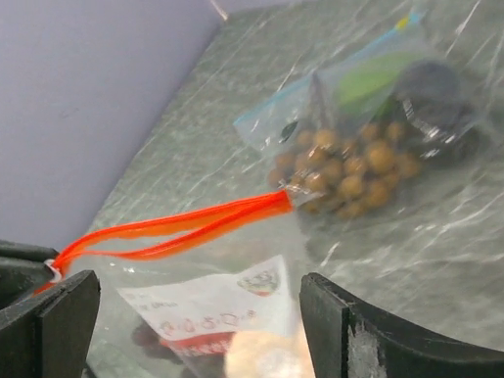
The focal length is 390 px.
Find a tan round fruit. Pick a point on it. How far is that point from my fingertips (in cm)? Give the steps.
Where the fingertips would meet: pixel (205, 275), depth: about 14.9 cm
Tan round fruit: pixel (381, 159), depth: about 36.4 cm
Ahead = object depth - fingertip depth = 36.4 - 14.9 = 21.5 cm
Right of the fingertips: about 16.2 cm
Down from the fingertips: about -8.6 cm
Straight-line distance = sqrt(ahead^2 + right^2 + down^2) = sqrt(21.5^2 + 16.2^2 + (-8.6)^2) = 28.3 cm
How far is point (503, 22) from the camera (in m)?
0.412
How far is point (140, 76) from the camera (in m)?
0.783
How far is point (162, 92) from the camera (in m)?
0.821
